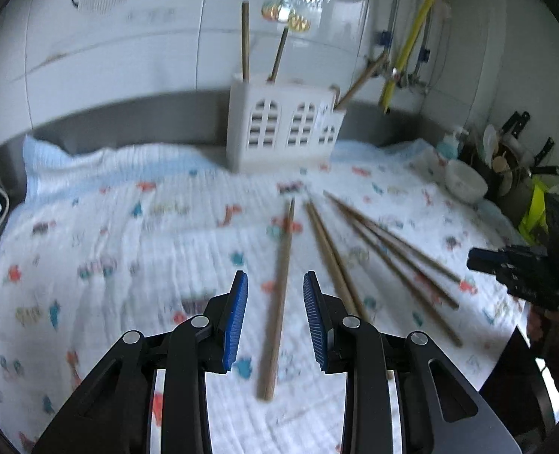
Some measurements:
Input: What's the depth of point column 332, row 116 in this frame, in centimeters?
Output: It's about 33.4 centimeters away.
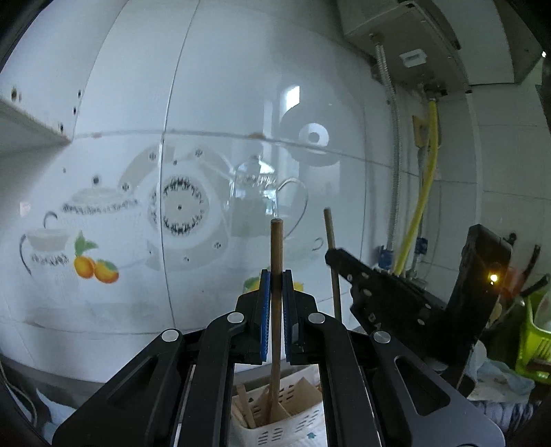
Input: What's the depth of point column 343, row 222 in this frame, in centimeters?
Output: It's about 34.3 centimeters away.
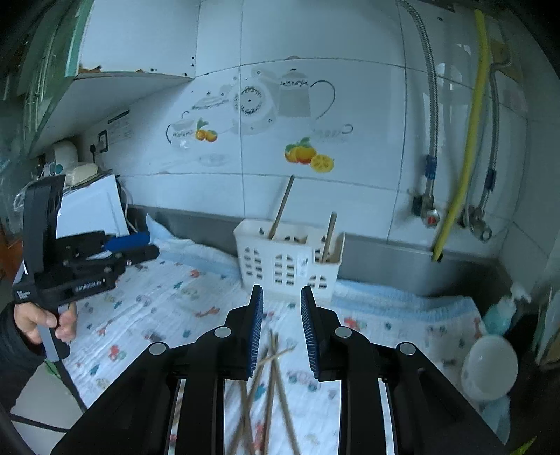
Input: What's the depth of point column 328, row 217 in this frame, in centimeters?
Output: It's about 44.3 centimeters away.
